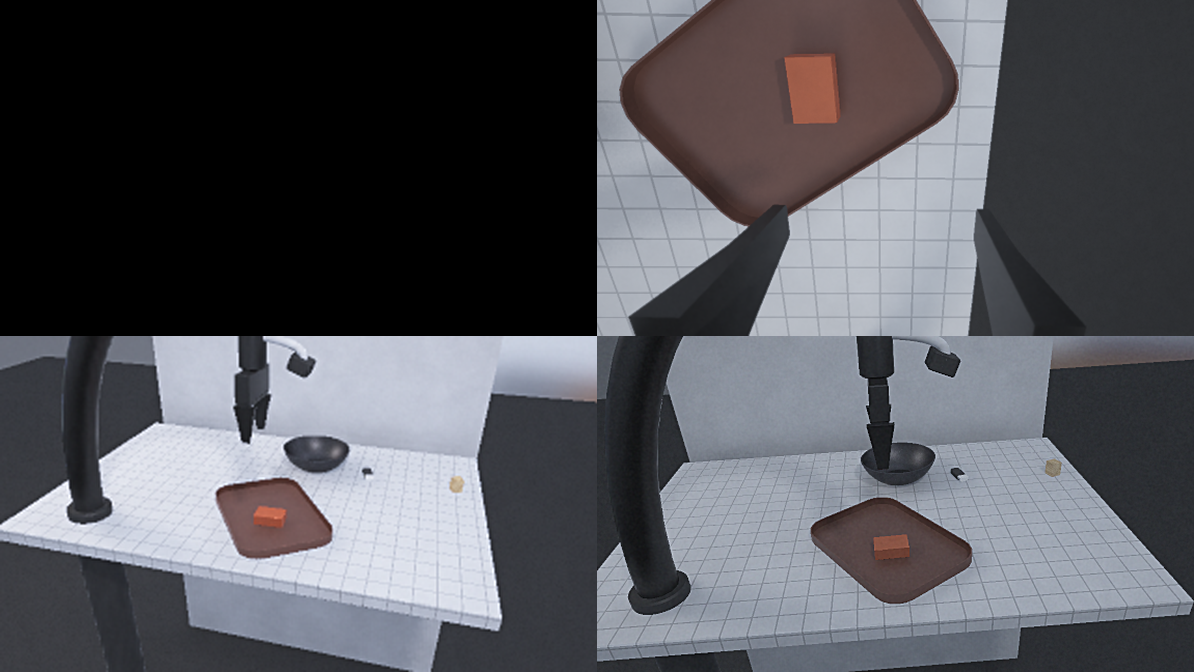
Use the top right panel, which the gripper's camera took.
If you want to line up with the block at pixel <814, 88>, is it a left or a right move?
Confirmed: left.
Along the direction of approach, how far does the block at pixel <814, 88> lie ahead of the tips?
It's 0.191 m.
